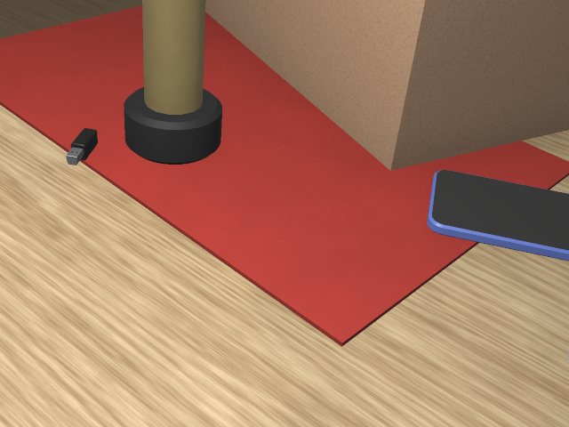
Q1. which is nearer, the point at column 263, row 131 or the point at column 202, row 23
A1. the point at column 202, row 23

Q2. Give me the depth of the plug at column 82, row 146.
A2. 0.526 metres

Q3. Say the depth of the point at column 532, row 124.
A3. 0.617 metres

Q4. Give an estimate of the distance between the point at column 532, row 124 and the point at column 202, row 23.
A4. 0.291 metres

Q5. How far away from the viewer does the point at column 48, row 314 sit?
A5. 0.407 metres

